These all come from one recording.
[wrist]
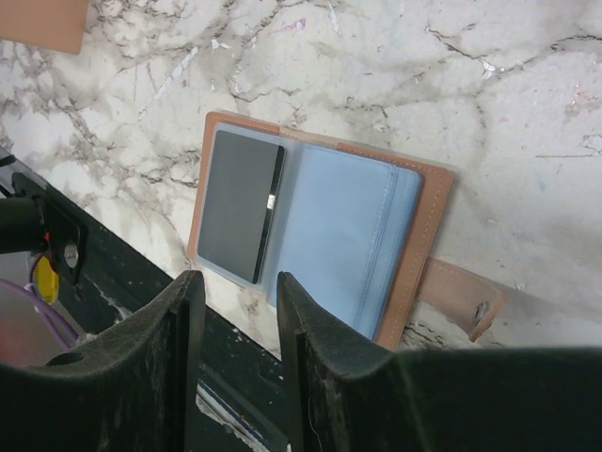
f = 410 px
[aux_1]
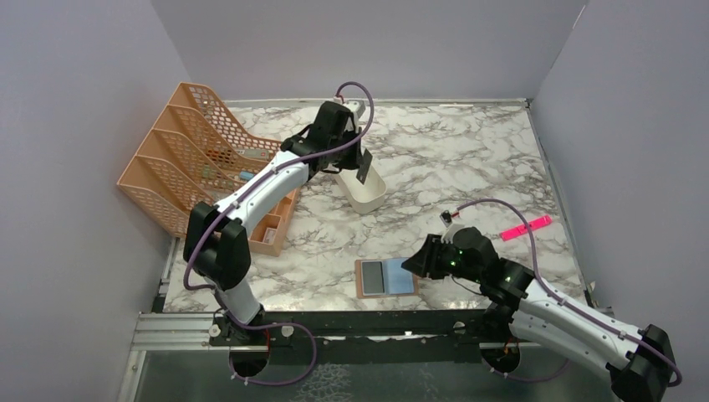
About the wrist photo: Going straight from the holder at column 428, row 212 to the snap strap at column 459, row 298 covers 0.041 m.
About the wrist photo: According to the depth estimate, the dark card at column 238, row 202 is 0.252 m from the camera.
